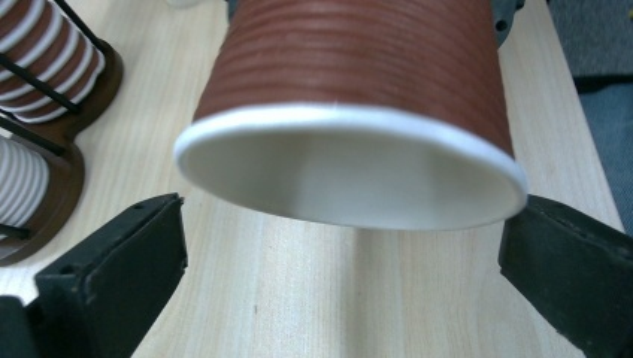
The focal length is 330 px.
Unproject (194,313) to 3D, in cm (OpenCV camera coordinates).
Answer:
(-7.0, 7.8, 18.7)

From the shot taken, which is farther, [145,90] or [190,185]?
[145,90]

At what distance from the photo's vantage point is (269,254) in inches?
7.57

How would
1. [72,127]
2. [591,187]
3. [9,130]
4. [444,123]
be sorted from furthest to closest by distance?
[72,127], [9,130], [591,187], [444,123]

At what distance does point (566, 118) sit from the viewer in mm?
189

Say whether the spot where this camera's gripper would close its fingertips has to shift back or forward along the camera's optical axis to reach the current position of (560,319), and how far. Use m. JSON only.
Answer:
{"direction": "back", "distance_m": 0.050}

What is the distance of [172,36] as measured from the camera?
0.958ft

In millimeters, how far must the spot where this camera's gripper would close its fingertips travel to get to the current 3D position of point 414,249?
83

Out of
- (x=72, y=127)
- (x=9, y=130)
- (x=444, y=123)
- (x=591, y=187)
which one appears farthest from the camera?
(x=72, y=127)

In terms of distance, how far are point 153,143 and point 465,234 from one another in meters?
0.22

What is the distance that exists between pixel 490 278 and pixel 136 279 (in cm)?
16.1

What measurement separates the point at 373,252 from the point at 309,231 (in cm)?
3.9

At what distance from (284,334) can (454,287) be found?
0.303 ft

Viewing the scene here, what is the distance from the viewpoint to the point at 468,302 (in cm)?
16.1

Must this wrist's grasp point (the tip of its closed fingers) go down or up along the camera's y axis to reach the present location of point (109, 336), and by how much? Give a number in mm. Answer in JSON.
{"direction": "down", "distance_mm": 22}

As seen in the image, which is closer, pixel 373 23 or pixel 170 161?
pixel 373 23

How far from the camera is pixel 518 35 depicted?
220mm

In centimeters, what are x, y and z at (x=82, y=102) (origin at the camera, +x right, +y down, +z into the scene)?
(-19.0, -6.3, 26.1)

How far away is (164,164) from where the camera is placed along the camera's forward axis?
0.772 ft

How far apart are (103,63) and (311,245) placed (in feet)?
0.79

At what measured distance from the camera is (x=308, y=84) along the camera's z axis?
0.05 m

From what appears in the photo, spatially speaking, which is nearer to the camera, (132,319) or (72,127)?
(132,319)

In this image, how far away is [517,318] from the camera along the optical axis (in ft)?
0.51

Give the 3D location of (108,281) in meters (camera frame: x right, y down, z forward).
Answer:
(-0.038, 0.019, 0.059)

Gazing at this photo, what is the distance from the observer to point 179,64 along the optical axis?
275 millimetres

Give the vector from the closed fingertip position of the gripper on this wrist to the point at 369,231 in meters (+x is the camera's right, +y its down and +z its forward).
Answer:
(0.021, 0.023, 0.072)

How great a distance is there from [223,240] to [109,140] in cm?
13.8
